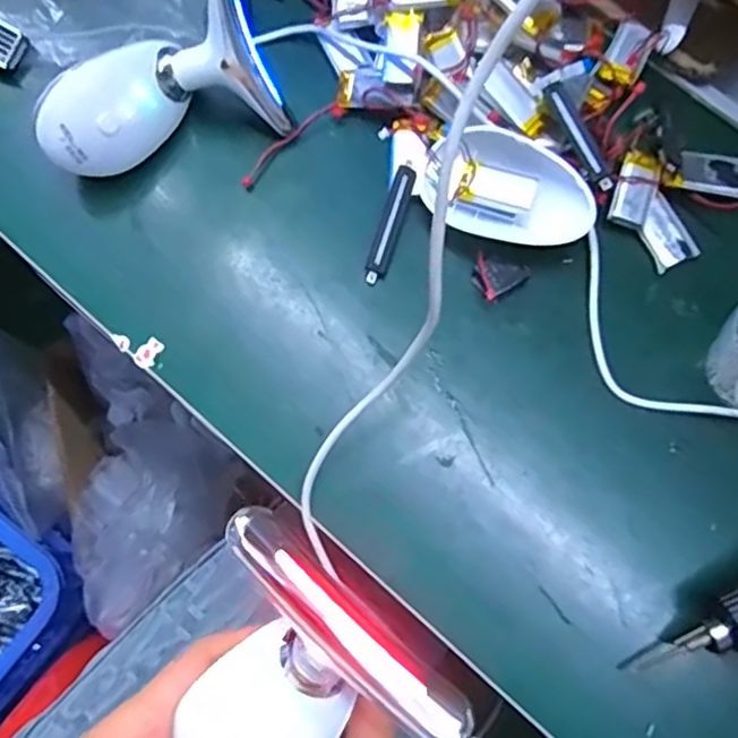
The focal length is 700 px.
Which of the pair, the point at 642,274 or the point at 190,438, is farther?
the point at 190,438

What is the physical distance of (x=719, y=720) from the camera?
0.30 metres

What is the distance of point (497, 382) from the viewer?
0.34 metres

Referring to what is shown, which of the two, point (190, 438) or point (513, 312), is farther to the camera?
point (190, 438)

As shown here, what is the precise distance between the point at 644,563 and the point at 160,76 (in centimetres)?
32.8

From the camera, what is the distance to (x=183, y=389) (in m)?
0.34

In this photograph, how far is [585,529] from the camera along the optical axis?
0.32 meters

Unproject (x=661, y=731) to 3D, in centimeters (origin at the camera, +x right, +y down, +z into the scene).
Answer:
(12.7, 15.8, 30.4)

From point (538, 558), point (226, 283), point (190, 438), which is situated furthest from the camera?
point (190, 438)

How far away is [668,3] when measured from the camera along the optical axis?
1.206ft

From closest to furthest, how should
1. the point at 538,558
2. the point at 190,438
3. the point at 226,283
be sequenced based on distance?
the point at 538,558
the point at 226,283
the point at 190,438

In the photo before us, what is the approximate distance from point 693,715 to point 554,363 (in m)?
0.17

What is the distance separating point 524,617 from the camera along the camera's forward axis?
31.6 centimetres

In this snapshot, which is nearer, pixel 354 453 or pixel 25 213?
pixel 354 453

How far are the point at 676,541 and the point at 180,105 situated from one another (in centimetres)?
32.3

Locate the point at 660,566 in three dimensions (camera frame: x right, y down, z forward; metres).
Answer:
(0.134, 0.091, 0.320)

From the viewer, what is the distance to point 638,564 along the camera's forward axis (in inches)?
12.62

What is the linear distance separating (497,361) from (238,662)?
0.18 m

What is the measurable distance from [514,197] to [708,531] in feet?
0.59

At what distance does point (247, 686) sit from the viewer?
0.24 m

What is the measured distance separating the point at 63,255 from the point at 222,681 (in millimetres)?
232

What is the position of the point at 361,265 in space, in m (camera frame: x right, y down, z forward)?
(-0.004, -0.052, 0.350)

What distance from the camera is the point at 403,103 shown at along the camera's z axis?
1.169 ft
